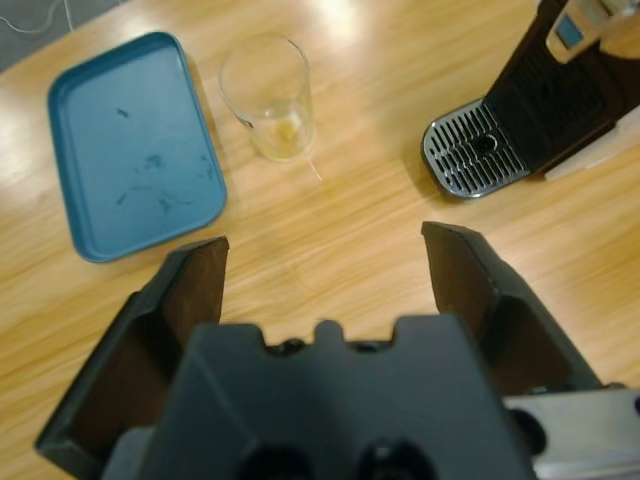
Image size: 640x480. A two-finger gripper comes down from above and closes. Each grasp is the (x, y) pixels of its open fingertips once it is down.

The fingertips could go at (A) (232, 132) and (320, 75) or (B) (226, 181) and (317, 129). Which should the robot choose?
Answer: A

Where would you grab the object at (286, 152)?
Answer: [[223, 116], [319, 75]]

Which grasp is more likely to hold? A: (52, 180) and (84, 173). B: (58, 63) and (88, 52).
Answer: A

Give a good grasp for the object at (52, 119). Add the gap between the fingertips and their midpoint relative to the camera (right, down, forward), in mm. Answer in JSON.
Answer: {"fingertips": [[45, 170], [85, 156]], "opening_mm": 51, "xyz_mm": [-287, -105, 321]}

